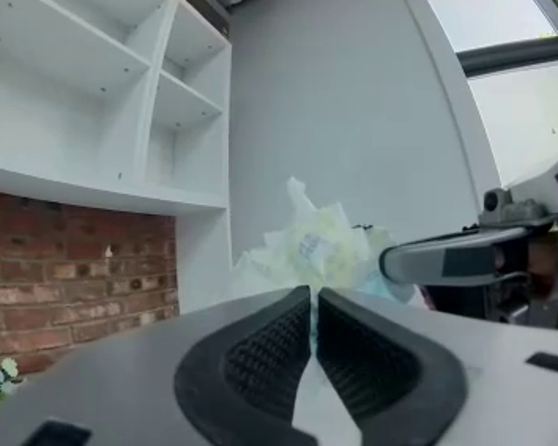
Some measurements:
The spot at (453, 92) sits 25.8 inches from the camera.
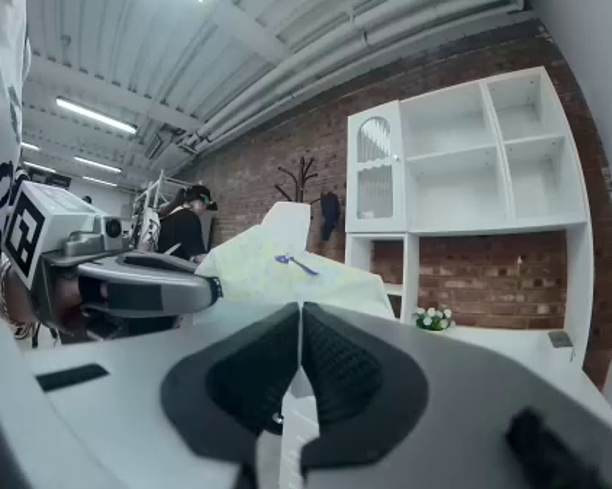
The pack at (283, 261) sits 5.6 inches from the camera.
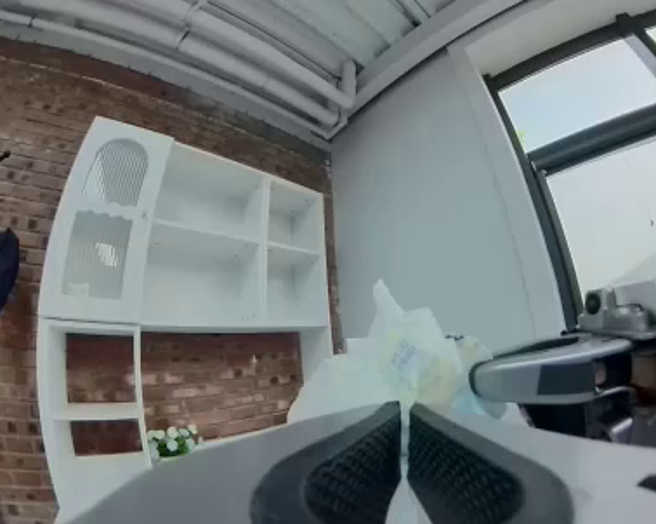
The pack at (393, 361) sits 4.6 inches from the camera.
